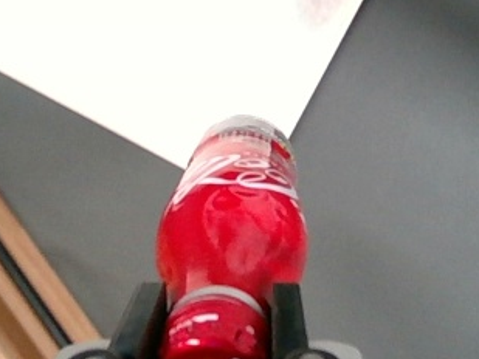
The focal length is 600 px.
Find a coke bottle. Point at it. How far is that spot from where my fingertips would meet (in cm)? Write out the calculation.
Where the fingertips would meet: pixel (210, 316), depth ≈ 15.5 cm
Coke bottle: pixel (231, 231), depth ≈ 16.8 cm
Ahead = object depth - fingertip depth = 16.8 - 15.5 = 1.3 cm
Right of the fingertips ≈ 0.5 cm
Down from the fingertips ≈ -2.0 cm
Straight-line distance = √(ahead² + right² + down²) = √(1.3² + 0.5² + (-2.0)²) = 2.4 cm
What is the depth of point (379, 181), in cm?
58.7
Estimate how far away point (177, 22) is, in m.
0.574
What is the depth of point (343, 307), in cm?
59.5
